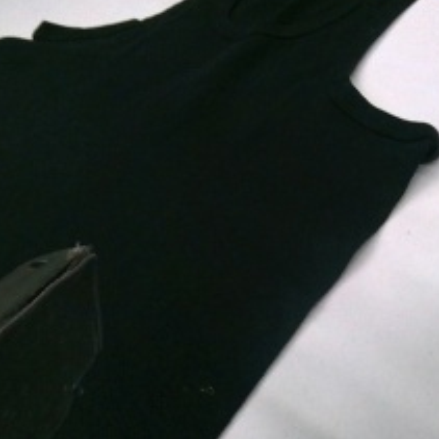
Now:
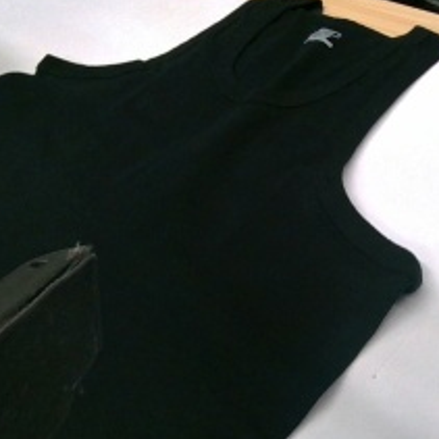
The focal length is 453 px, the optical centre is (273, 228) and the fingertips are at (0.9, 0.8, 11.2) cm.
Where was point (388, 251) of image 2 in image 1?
[405, 128]
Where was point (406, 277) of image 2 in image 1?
[428, 141]
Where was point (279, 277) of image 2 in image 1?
[299, 162]
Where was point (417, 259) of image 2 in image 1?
[435, 128]
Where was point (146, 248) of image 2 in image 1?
[160, 155]
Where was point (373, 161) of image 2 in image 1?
[378, 66]
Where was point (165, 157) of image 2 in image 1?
[170, 86]
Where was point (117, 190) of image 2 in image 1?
[124, 115]
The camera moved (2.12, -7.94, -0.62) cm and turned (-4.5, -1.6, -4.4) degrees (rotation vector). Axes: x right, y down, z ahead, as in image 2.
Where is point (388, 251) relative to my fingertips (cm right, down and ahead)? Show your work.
Match in image 1: (405, 128)
Lens distortion: small
Without the rotation = (405, 128) rotated by (4.5, 1.6, 4.4) degrees = (431, 100)
Shift in y = 100 − 251 = -151 px
Pixels from centre = 100 − 228 = -128 px
Depth = (focal length × move down − pixels from centre × move ahead) / shift = (453 × (-7.94) − (-128) × (-0.62)) / (-151) = (-3596.82 − 79.36) / (-151) = -3676.18 / (-151) = 24.3 cm
Right of the camera = (x − centre x) × depth / focal length = (388 − 273) × 24.3 / 453 = 6.2 cm
Down from the camera = (y − centre y) × depth / focal length = (251 − 228) × 24.3 / 453 = 1.2 cm
From the fingertips = (right, down, depth) − fingertips = (6.2, 1.2, 24.3) − (0.9, 0.8, 11.2) = (5.3, 0.4, 13.1) cm
Would closing now pinch that exact spot? no
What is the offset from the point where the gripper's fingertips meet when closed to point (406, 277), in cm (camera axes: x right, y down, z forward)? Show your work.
Match in image 1: (428, 141)
Lens distortion: small
Without the rotation = (428, 141) rotated by (4.5, 1.6, 4.4) degrees = (453, 115)
Shift in y = 115 − 277 = -162 px
Pixels from centre = 115 − 228 = -113 px
Depth = (focal length × move down − pixels from centre × move ahead) / shift = (453 × (-7.94) − (-113) × (-0.62)) / (-162) = (-3596.82 − 70.06) / (-162) = -3666.88 / (-162) = 22.6 cm
Right of the camera = (x − centre x) × depth / focal length = (406 − 273) × 22.6 / 453 = 6.6 cm
Down from the camera = (y − centre y) × depth / focal length = (277 − 228) × 22.6 / 453 = 2.4 cm
From the fingertips = (right, down, depth) − fingertips = (6.6, 2.4, 22.6) − (0.9, 0.8, 11.2) = (5.7, 1.6, 11.4) cm
Would closing now pinch that exact spot? no
